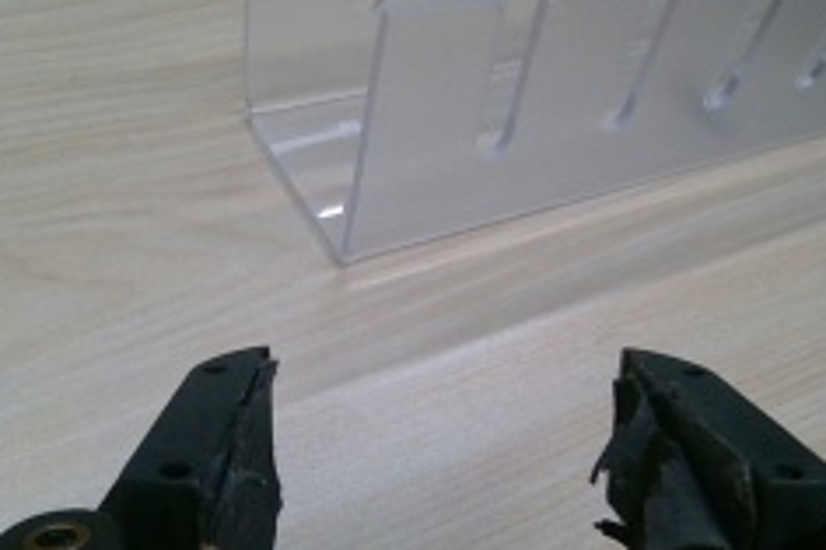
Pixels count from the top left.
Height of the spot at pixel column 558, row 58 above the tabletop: 5.3 cm.
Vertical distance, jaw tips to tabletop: 4.6 cm.
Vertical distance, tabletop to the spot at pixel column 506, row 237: 0.0 cm.
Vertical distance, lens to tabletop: 13.9 cm.
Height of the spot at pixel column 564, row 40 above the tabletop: 5.7 cm.
